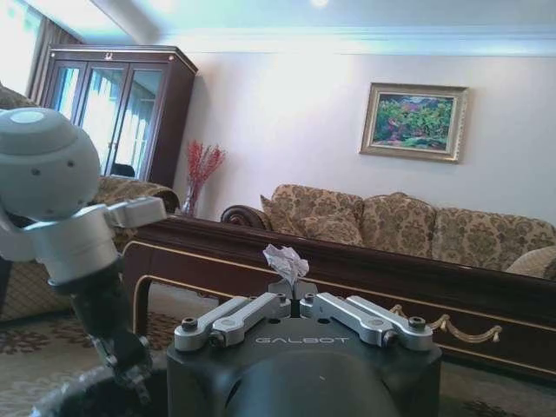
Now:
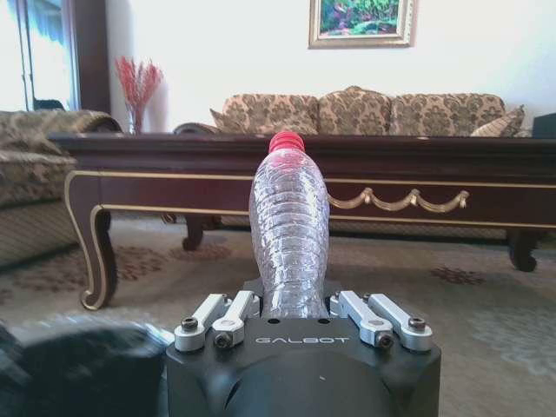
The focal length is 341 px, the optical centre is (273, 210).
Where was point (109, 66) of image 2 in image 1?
[181, 145]
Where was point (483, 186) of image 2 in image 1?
[518, 324]
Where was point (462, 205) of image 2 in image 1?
[495, 340]
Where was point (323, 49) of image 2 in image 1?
[373, 156]
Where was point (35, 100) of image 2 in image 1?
[114, 164]
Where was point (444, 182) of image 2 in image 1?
[476, 312]
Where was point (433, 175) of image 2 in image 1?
[465, 304]
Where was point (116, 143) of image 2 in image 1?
[173, 223]
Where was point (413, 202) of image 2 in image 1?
[443, 327]
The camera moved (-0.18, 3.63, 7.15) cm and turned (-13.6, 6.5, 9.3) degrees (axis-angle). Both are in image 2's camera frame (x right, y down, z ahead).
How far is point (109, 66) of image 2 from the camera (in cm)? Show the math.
Match in image 1: (181, 145)
Lens distortion: small
Without the rotation = (181, 145) rotated by (13.6, -6.5, -9.3) degrees = (112, 73)
Parallax in y = 73 - 66 = 7 px, too small to triangulate
Estimated depth ≈ 306.8 cm
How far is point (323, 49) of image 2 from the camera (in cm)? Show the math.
Match in image 1: (373, 156)
Lens distortion: small
Without the rotation = (373, 156) rotated by (13.6, -6.5, -9.3) degrees = (321, 57)
Parallax in y = 57 - 49 = 8 px, too small to triangulate
Estimated depth ≈ 276.4 cm
